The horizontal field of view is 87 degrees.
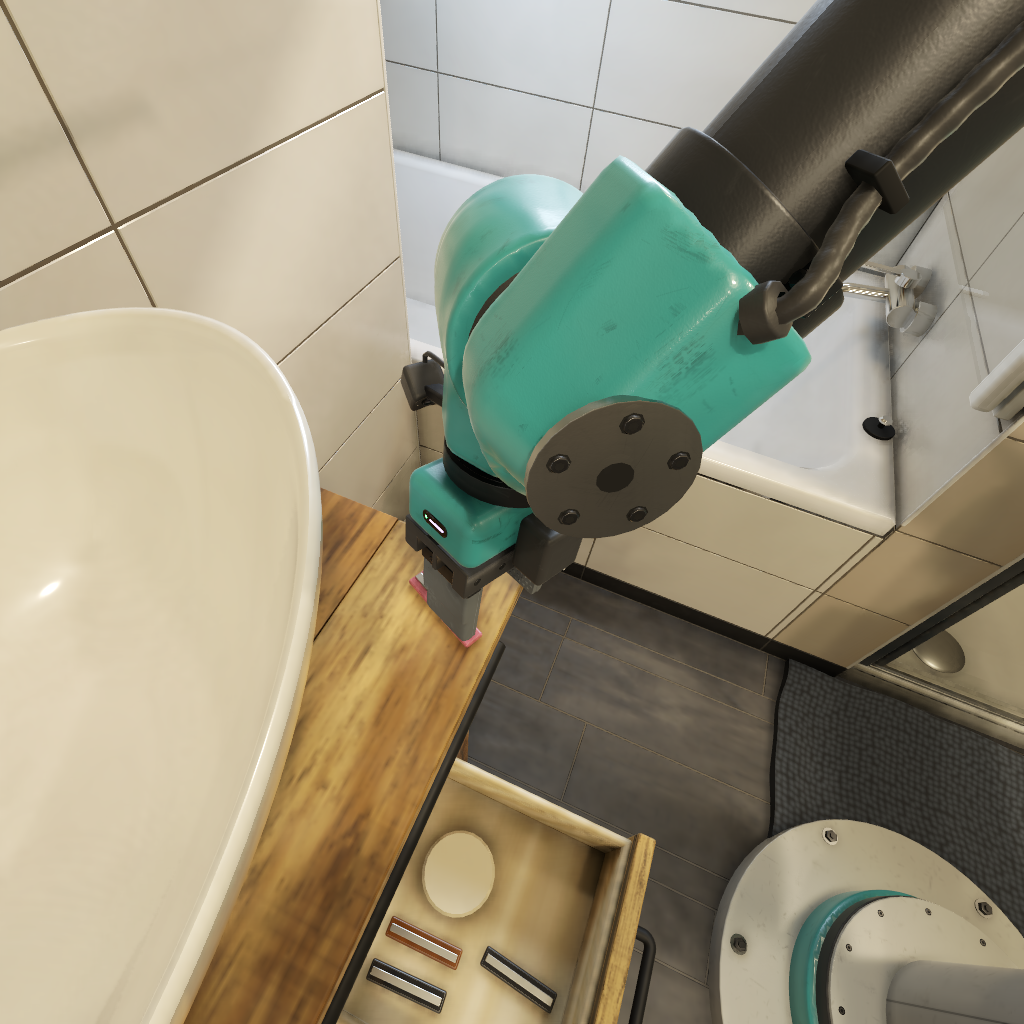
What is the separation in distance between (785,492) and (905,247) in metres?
0.804

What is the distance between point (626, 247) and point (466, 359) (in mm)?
59

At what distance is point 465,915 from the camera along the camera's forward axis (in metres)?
0.498

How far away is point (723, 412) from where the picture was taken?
0.459 ft

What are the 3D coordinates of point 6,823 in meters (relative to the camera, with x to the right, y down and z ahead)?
(-0.267, 0.164, 0.284)

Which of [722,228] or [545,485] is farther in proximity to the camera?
[545,485]

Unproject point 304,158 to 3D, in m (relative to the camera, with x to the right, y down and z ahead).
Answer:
(-0.213, -0.363, 0.552)

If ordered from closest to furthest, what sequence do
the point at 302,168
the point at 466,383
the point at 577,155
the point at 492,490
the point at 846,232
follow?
1. the point at 846,232
2. the point at 466,383
3. the point at 492,490
4. the point at 302,168
5. the point at 577,155

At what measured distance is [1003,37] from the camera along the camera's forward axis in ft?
0.335

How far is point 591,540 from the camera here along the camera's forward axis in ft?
3.672

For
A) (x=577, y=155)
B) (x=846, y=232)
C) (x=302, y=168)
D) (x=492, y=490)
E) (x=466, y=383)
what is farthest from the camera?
(x=577, y=155)

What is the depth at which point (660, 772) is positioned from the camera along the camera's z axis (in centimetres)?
100.8

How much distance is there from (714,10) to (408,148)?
0.799 meters

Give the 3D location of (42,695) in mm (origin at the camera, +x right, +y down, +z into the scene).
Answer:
(-280, 110, 321)

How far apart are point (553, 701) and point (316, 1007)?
83.0 cm

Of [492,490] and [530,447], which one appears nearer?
[530,447]

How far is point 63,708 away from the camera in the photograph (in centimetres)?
31.9

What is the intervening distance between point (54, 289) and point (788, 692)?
4.136ft

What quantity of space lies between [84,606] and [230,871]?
0.828 ft

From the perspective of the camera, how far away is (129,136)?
0.391m

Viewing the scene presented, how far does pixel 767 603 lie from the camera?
3.434 feet

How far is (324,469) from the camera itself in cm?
80.2

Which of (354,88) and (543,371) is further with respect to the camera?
(354,88)
